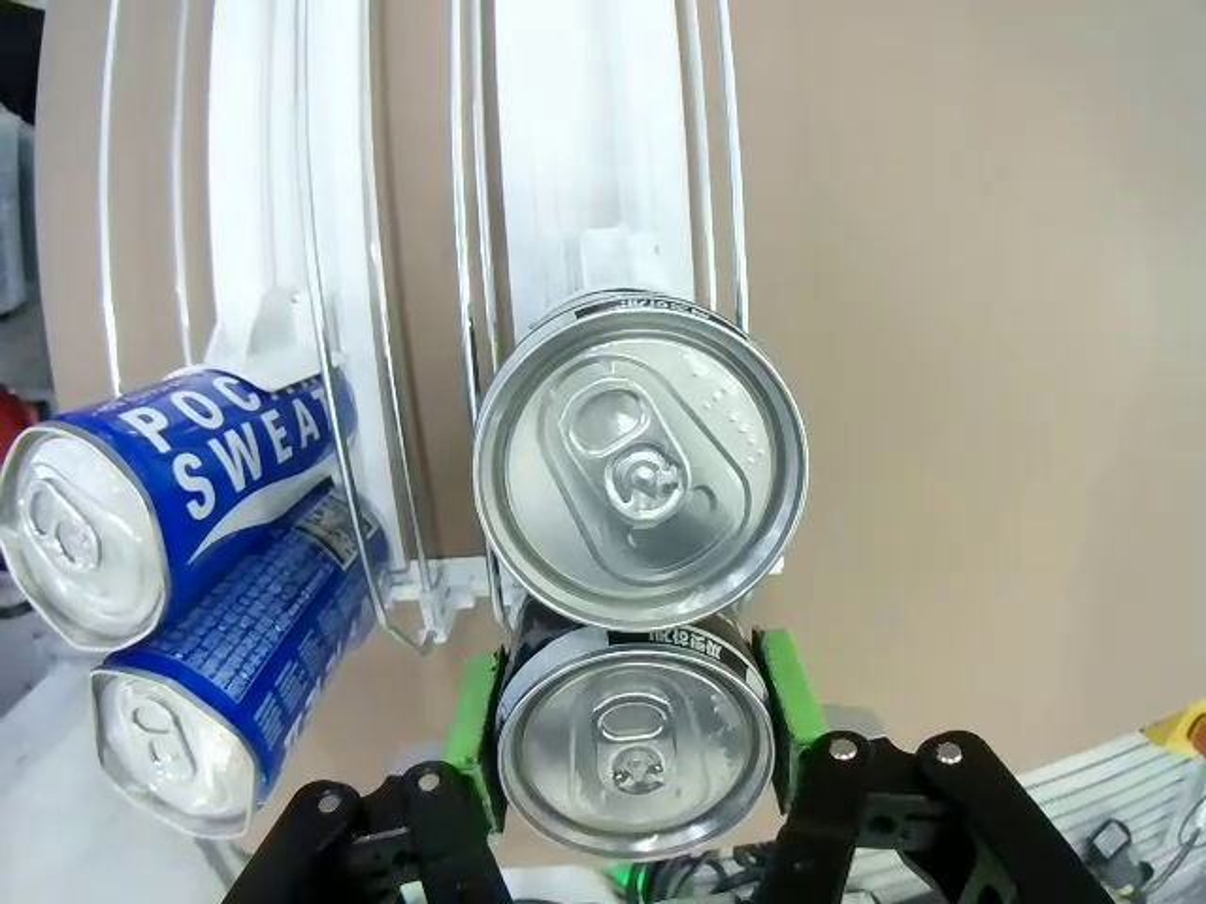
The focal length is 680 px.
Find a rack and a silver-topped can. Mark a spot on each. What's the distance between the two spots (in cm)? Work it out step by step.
Rack: at (566, 170), depth ≈ 22.0 cm
Silver-topped can: at (639, 750), depth ≈ 12.3 cm
Offset in the image plane ≈ 16.2 cm
Depth offset = 22.0 - 12.3 = 9.7 cm
Distance = √(offset in the image plane² + depth offset²) = √(16.2² + 9.7²) = 18.9 cm
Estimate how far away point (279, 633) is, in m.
0.16
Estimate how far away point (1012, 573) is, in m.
0.28
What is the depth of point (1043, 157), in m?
0.23
